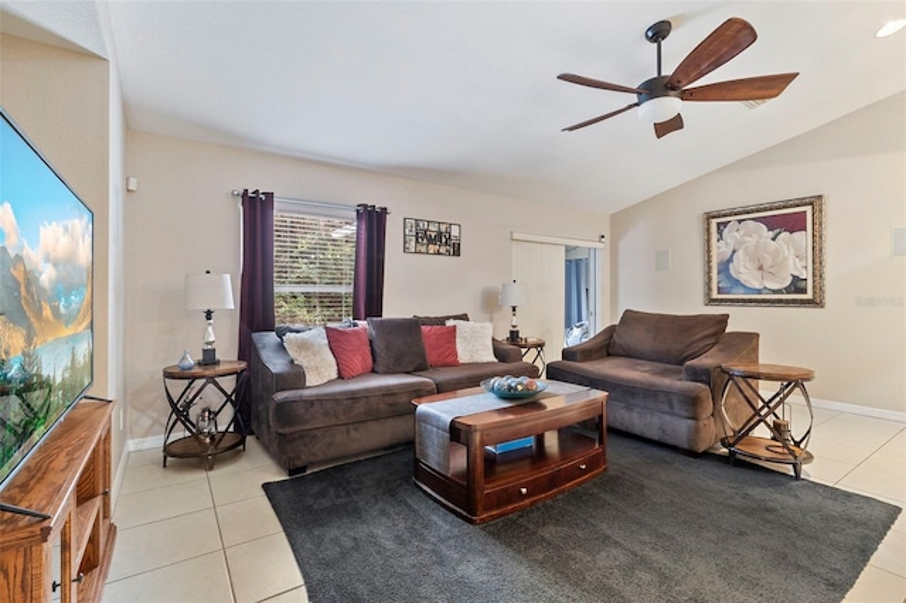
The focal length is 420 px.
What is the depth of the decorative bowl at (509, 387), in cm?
247.5
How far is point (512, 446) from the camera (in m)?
2.561
